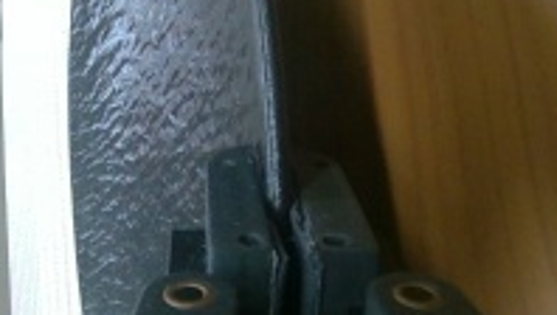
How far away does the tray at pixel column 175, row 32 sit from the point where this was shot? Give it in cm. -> 17.1 centimetres.
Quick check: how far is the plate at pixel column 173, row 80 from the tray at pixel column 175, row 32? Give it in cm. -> 1.4 centimetres.
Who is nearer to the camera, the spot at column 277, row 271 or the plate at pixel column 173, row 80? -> The spot at column 277, row 271.
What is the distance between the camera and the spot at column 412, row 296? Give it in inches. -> 3.0 inches.
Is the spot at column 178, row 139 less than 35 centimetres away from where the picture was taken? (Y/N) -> Y.
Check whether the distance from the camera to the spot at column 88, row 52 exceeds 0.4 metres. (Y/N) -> N.
